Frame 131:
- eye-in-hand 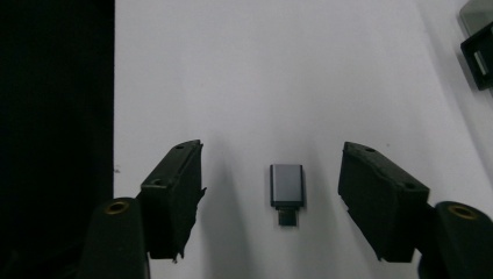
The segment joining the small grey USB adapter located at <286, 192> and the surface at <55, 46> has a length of 147 mm.
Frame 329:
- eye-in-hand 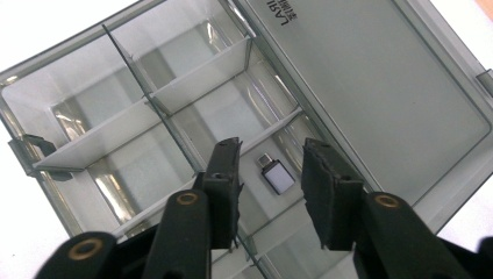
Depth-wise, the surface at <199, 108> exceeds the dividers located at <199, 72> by 34 mm.
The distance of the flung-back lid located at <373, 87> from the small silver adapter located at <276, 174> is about 93 mm.
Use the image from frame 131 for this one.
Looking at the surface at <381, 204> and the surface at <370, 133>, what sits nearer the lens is the surface at <381, 204>.
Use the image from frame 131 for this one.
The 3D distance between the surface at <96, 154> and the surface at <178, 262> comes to 64 mm.
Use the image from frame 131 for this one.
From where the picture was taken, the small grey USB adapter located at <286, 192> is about 108 mm away.
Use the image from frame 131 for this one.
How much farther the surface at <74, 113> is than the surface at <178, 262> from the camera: 22 mm.
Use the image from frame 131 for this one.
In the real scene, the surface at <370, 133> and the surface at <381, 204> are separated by 61 mm, point to point.
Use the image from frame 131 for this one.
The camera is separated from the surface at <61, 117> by 127 mm.
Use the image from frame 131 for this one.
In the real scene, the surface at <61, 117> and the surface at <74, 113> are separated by 6 mm, point to point.
